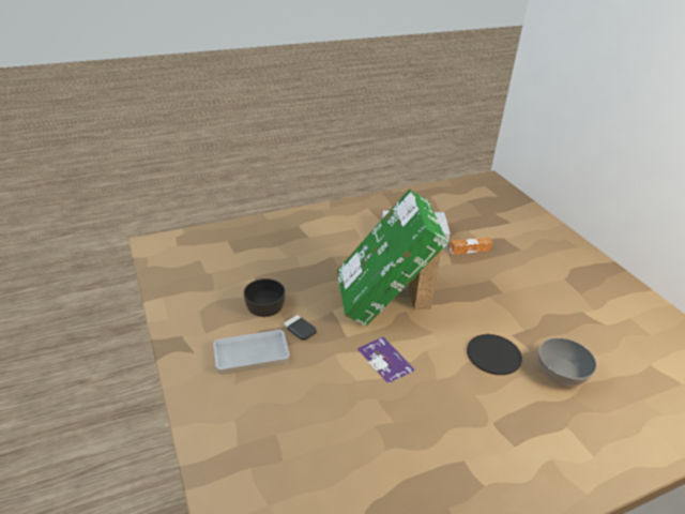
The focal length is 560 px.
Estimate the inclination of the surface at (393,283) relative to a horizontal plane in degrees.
90
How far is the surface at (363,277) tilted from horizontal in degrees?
55
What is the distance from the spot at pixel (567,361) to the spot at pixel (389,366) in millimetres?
292
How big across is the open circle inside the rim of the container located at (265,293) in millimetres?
68
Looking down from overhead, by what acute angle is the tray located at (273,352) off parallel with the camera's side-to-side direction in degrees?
15
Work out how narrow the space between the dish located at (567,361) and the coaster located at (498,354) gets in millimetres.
25
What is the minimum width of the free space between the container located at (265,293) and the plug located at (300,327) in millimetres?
30
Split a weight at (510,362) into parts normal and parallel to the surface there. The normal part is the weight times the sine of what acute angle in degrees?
90
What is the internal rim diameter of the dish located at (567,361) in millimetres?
84
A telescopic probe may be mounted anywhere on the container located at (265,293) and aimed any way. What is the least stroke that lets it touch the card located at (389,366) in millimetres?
155
